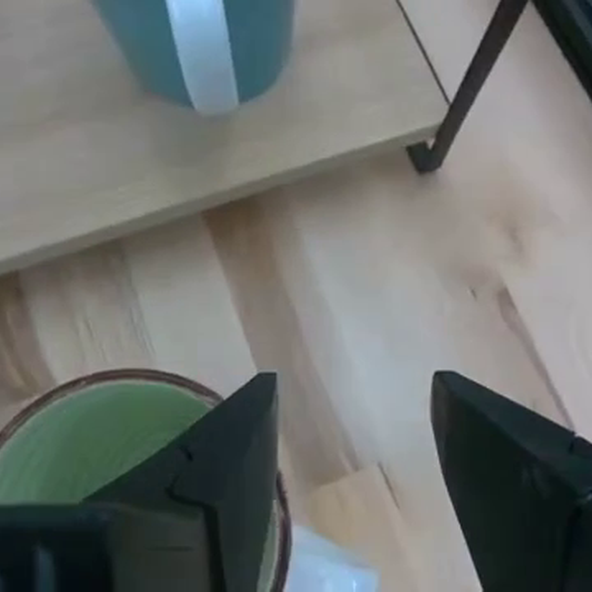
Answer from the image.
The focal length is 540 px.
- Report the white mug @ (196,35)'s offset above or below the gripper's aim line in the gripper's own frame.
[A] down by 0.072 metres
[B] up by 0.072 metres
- B
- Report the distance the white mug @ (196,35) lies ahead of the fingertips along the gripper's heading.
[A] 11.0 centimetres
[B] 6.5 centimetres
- B
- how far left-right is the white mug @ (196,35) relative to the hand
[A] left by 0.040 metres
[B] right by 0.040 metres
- A
